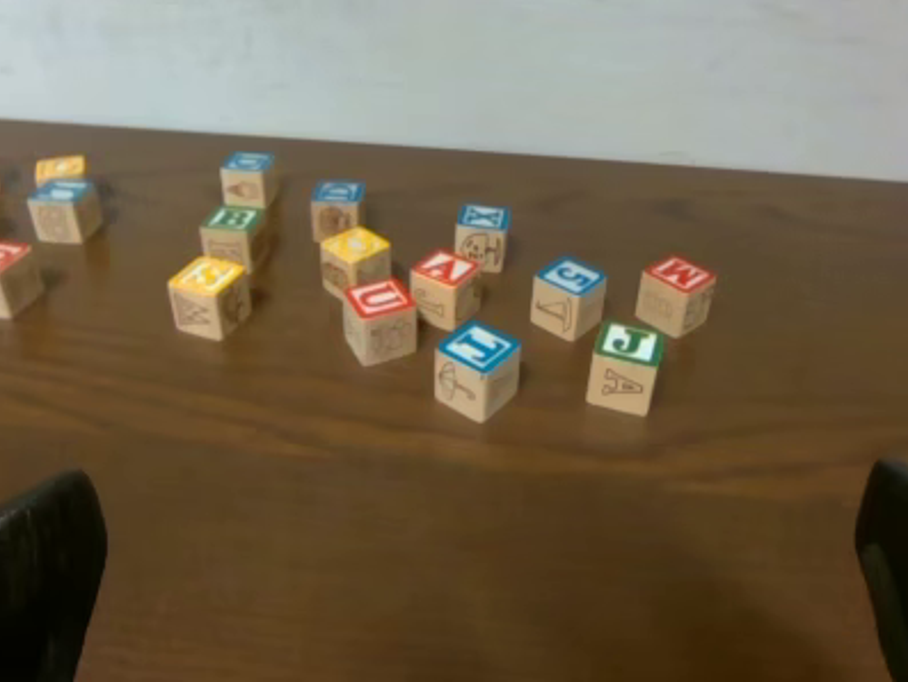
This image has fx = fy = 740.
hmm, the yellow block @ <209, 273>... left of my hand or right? Left.
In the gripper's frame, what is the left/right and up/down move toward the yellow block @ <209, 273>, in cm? 13.8 centimetres left and 9.4 centimetres down.
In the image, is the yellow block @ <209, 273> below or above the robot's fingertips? Above.
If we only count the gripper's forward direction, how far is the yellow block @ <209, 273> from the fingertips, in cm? 28.1 centimetres.
